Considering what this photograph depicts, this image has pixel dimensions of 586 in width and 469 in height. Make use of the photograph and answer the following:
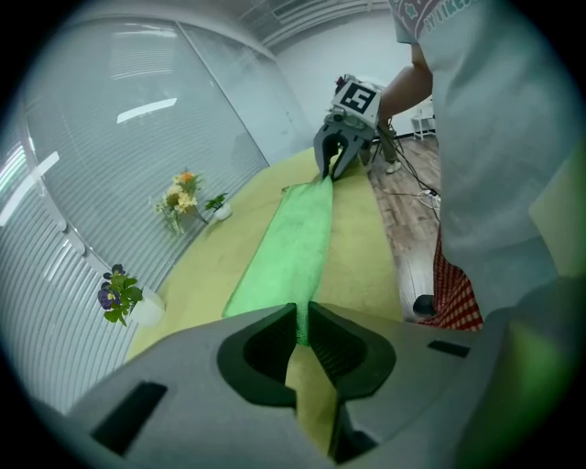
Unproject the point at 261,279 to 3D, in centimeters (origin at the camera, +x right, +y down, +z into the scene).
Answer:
(-4.0, 5.2, 14.9)

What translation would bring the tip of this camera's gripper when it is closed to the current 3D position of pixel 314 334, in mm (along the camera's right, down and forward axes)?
(6, 27, -15)

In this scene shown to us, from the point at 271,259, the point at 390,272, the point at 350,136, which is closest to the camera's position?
the point at 390,272

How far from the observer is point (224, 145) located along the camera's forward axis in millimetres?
644

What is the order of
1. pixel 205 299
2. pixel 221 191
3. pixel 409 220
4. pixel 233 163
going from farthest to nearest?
pixel 409 220 → pixel 233 163 → pixel 221 191 → pixel 205 299

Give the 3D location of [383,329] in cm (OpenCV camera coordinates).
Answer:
(4.7, 5.2, 5.9)

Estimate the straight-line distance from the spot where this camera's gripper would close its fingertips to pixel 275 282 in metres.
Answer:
0.04

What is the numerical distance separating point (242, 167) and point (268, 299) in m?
0.83

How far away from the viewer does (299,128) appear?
173.9cm

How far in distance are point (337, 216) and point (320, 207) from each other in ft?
0.09

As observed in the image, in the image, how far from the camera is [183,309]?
7.65 inches

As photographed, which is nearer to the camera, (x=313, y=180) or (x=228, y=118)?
(x=313, y=180)

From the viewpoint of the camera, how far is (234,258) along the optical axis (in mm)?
230

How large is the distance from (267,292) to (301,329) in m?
0.05

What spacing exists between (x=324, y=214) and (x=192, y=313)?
25.8cm

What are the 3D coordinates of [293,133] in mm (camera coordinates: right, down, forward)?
(-42, -1274, 1511)

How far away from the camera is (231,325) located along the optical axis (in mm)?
69

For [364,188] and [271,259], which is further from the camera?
[364,188]

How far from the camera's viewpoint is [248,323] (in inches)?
2.87

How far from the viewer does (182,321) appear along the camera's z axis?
17.1cm

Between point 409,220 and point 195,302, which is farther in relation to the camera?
point 409,220

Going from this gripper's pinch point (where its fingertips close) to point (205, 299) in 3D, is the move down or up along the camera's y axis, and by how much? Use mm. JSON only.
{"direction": "down", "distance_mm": 52}

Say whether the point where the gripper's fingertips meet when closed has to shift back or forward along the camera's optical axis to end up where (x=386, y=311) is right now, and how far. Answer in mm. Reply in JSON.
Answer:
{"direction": "back", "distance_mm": 26}

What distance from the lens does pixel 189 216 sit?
18.25 inches

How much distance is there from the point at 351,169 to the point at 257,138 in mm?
958

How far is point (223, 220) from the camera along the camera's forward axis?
1.421ft

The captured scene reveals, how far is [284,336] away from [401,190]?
1725 mm
